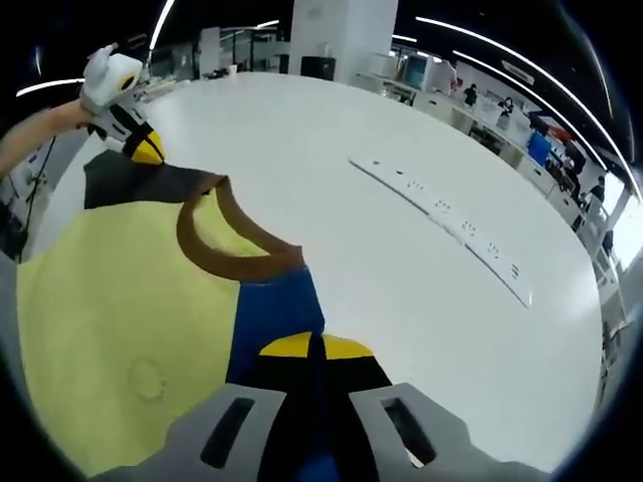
Report the depth value at the point at (x=226, y=273).
13.9 cm from the camera.
Is the point at (x=373, y=349) farther from the camera than the point at (x=421, y=294), or is it the other way around?
The point at (x=421, y=294) is the farther one.
What's the depth to the point at (x=452, y=117)?
Around 149.4 cm.
Estimate depth: the point at (x=369, y=74).
Roughly 174.3 cm.
Is the point at (x=331, y=256) or is the point at (x=463, y=214) the farther one from the camera?
The point at (x=463, y=214) is further.
